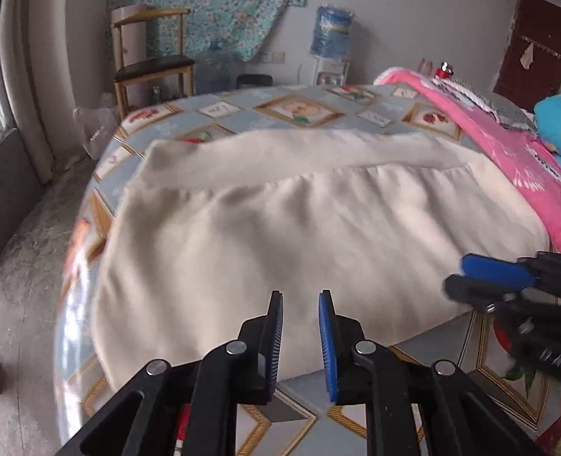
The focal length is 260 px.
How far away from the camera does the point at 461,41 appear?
154.7cm

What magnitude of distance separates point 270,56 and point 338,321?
1983 millimetres

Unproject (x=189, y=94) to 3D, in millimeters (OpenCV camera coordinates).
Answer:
(-464, -663, 1128)

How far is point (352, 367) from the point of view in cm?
7.1

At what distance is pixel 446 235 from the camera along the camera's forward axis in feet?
0.647

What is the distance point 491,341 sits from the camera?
15.9cm

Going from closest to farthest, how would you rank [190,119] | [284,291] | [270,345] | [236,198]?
[270,345] → [284,291] → [236,198] → [190,119]

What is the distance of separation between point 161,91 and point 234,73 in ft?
1.710

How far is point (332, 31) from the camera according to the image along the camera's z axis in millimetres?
1349

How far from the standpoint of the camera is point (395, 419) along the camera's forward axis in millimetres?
45

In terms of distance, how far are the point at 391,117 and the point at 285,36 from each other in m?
1.559

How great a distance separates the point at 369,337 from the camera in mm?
143

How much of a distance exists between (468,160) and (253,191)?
335mm

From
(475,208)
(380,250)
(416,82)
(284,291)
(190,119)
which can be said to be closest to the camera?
(284,291)

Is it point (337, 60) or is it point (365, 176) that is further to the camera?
point (337, 60)

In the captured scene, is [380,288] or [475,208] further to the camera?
[475,208]

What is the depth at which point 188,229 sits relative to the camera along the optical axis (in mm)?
192

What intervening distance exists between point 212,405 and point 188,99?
0.534 meters

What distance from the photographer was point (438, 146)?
32.9cm

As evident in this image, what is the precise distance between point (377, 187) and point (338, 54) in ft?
5.712

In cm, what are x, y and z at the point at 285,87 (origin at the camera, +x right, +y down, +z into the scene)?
(0.7, -31.4, 52.6)

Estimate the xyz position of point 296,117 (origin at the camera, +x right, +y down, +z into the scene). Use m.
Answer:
(0.024, -0.186, 0.412)

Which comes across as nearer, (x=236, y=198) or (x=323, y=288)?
(x=323, y=288)
